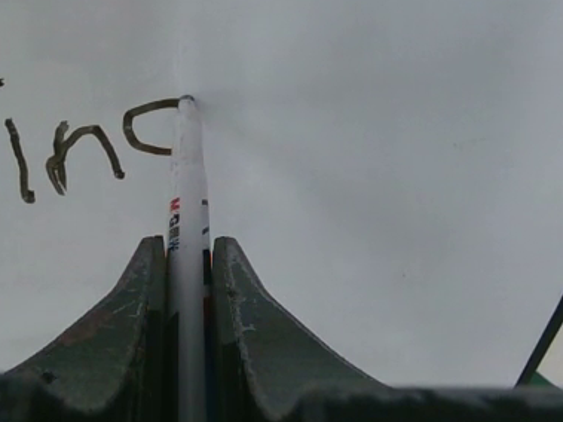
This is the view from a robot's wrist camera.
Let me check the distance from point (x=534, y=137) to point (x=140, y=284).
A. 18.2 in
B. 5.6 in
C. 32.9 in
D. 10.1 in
B. 5.6 in
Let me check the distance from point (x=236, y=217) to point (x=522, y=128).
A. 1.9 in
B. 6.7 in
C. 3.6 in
C. 3.6 in
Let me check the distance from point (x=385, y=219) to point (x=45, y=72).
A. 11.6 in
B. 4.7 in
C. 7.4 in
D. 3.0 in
B. 4.7 in
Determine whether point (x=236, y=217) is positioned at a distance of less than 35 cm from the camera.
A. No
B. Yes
B. Yes
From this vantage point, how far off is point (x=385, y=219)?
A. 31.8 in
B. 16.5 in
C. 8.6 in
C. 8.6 in
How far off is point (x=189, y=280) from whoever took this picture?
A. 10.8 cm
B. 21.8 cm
A. 10.8 cm
